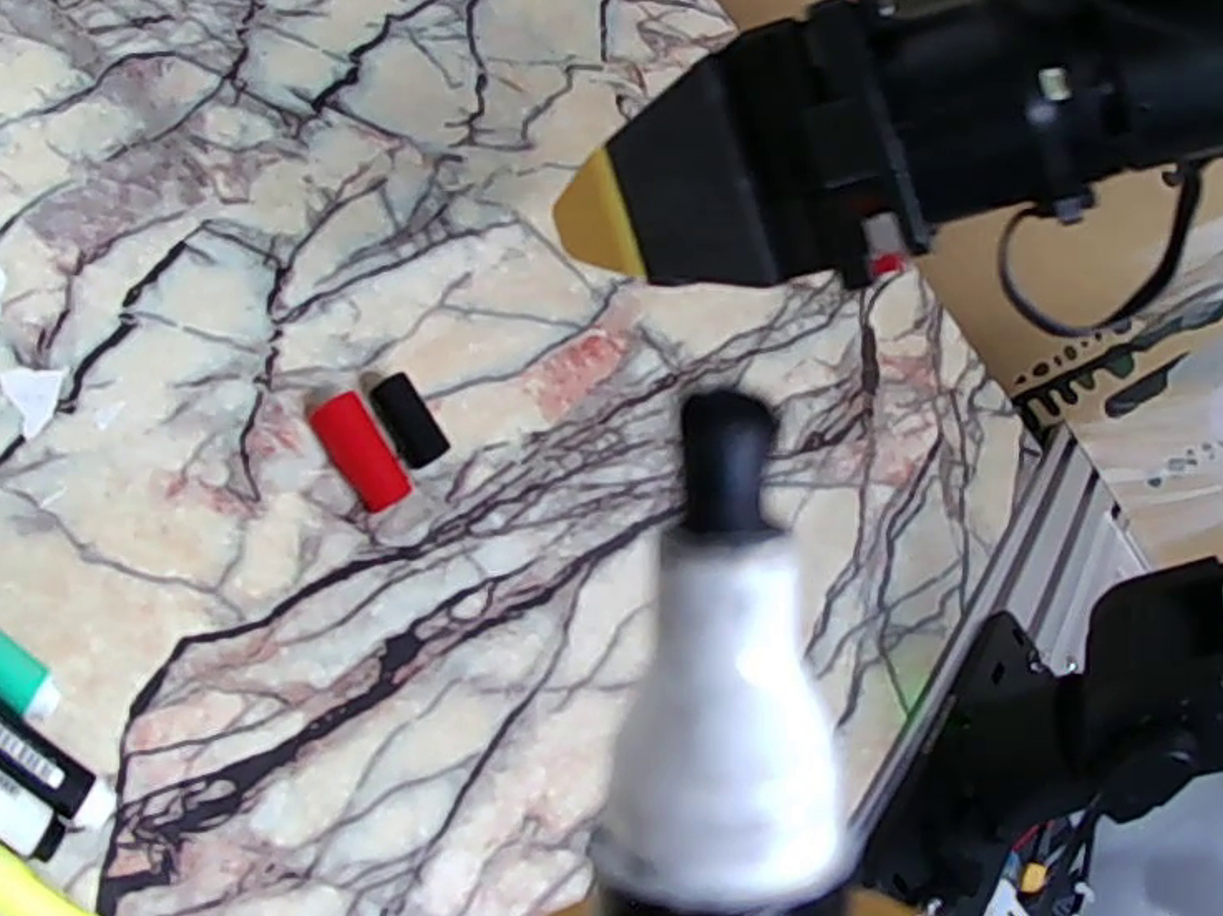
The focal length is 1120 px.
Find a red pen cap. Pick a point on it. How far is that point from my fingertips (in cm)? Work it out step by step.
Where the fingertips would meet: at (662, 898), depth ~ 9.2 cm
Red pen cap: at (344, 423), depth ~ 33.4 cm
Ahead = object depth - fingertip depth = 33.4 - 9.2 = 24.2 cm
Right of the fingertips ~ -11.2 cm
Down from the fingertips ~ -3.4 cm
Total distance = sqrt(ahead**2 + right**2 + down**2) = sqrt(24.2**2 + (-11.2)**2 + (-3.4)**2) = 26.9 cm
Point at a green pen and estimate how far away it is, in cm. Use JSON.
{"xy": [20, 684], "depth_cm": 22.5}
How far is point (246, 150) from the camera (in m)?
0.37
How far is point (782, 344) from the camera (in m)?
0.54
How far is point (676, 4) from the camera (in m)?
0.63
